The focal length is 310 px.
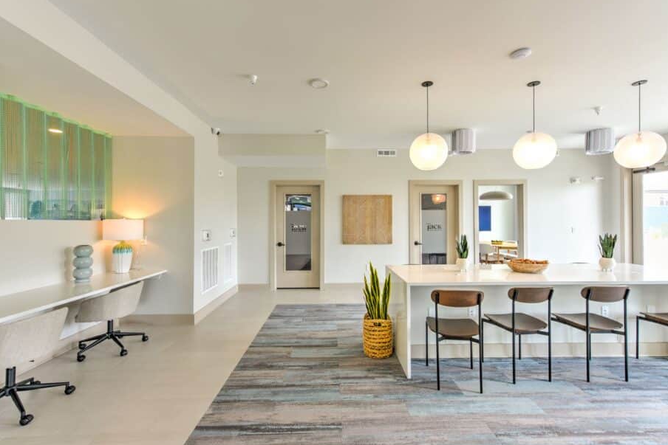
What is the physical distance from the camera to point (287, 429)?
203 cm

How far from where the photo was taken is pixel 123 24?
7.29ft

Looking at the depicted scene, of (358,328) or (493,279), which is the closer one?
(493,279)

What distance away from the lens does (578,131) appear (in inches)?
188

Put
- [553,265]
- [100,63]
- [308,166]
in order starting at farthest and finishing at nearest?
[308,166]
[553,265]
[100,63]

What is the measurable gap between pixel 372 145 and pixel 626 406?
470 centimetres

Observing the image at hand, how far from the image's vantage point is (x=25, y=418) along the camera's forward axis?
214 centimetres

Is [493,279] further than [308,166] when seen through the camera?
No

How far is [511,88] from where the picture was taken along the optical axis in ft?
10.6

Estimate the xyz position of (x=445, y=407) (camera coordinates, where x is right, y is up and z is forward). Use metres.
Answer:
(0.82, -1.35, 2.22)

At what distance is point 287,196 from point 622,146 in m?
4.94

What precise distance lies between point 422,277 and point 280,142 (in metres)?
3.27

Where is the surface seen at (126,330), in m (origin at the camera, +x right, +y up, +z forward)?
(-2.59, -1.36, 3.93)

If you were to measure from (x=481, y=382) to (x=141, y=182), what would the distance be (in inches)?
172

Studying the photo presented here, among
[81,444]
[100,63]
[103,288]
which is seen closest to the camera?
[81,444]

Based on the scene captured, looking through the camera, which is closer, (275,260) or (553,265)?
(553,265)

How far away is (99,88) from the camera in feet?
8.59

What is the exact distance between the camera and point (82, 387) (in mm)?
2605

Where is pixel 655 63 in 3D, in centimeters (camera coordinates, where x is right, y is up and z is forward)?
(289, 143, 267)

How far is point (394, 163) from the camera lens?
5937 millimetres

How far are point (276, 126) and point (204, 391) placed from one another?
3.48 meters

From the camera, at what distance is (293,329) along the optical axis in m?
3.91

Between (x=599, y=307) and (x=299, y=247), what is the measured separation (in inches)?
182
